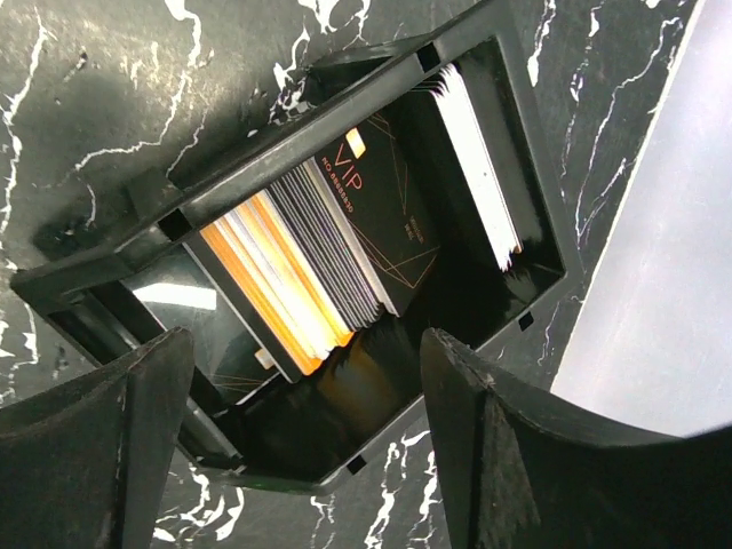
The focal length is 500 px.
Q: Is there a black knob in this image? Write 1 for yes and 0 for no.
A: 0
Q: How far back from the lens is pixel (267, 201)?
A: approximately 18.7 centimeters
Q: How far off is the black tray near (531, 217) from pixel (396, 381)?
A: approximately 8.6 centimeters
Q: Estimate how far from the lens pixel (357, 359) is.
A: approximately 22.3 centimeters
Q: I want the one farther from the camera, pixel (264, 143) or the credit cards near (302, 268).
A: the credit cards near (302, 268)
